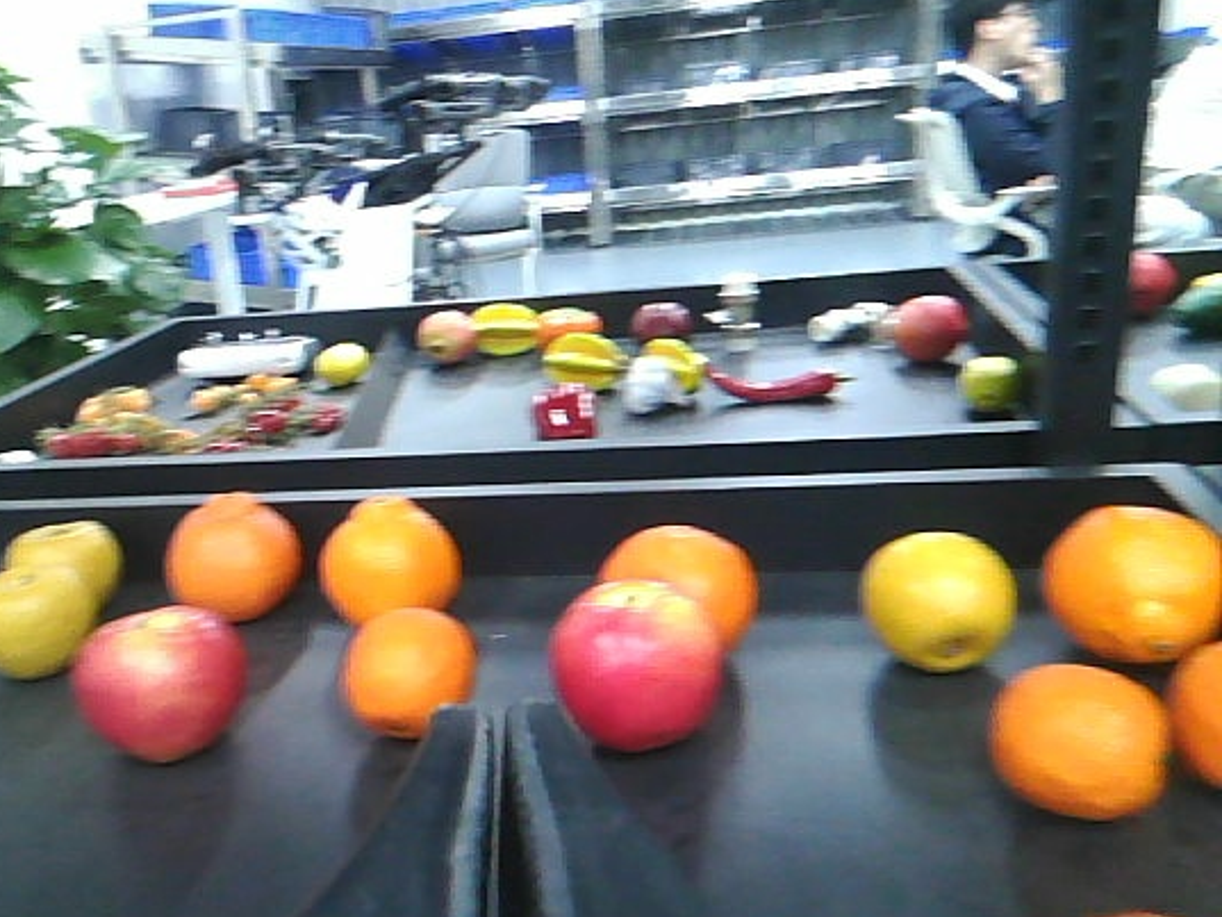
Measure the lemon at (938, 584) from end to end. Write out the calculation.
True span ≈ 8.7 cm
Endpoints: (938, 531), (938, 672)
Span in the image = 672 − 531 = 141 px
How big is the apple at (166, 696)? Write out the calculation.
True span ≈ 9.0 cm
Endpoints: (139, 614), (187, 756)
Span in the image = √((187 − 139)² + (756 − 614)²) = 150 px
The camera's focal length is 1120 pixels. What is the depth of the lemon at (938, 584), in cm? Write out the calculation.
Depth = focal length × true span / span in the image = 1120 × 8.7 / 141 = 69.1 cm
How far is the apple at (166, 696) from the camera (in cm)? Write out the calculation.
Depth = focal length × true span / span in the image = 1120 × 9.0 / 150 = 67.2 cm
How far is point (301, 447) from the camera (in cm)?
127.6
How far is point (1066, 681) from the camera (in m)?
0.55
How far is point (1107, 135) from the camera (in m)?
0.74
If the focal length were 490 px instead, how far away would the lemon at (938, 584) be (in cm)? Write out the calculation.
Depth = focal length × true span / span in the image = 490 × 8.7 / 141 = 30.2 cm
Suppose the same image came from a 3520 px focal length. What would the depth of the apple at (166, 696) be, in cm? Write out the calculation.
Depth = focal length × true span / span in the image = 3520 × 9.0 / 150 = 211.2 cm
